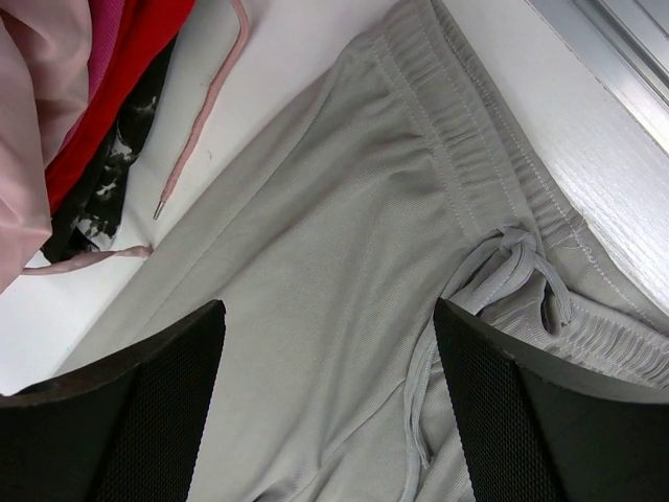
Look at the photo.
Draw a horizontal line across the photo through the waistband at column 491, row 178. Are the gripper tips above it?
nope
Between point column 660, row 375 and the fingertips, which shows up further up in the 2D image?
the fingertips
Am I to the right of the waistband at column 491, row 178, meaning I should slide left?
nope
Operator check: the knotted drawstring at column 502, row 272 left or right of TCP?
right
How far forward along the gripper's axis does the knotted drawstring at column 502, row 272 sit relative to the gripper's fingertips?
40mm
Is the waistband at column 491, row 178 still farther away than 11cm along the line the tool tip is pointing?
nope
